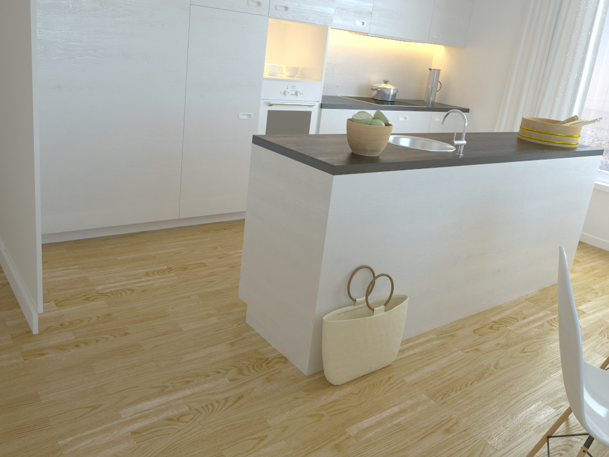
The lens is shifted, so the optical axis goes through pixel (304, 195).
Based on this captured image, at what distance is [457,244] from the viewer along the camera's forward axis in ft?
9.02

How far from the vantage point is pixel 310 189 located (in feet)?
7.16

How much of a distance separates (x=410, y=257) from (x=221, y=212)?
6.02 ft

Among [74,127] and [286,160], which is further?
[74,127]

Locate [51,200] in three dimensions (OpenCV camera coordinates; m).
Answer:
(-1.53, 0.03, 3.18)

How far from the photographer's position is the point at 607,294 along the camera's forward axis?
359 centimetres

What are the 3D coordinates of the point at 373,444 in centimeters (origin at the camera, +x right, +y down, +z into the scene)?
(25, 92, 195)

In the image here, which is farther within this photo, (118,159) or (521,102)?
(521,102)

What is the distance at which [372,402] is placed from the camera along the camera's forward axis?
218 centimetres

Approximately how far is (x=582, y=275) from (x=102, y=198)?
11.3 feet

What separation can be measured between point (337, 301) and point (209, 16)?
2154 mm

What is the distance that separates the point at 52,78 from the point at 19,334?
1442 millimetres

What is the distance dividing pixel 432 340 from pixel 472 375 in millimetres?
305

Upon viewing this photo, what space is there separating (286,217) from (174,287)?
997mm

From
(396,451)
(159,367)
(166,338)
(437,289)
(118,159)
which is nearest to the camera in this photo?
(396,451)

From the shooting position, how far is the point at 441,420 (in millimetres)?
2123

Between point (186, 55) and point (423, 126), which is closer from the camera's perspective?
point (186, 55)

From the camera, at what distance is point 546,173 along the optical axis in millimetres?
3122

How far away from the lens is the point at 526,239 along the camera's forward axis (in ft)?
10.5

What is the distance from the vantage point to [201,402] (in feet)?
6.77

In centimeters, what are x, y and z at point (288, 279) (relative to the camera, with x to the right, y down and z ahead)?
(-7, 38, 236)

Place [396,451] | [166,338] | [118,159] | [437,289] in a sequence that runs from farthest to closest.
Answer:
[118,159] > [437,289] > [166,338] > [396,451]

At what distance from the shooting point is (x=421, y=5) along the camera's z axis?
16.1ft
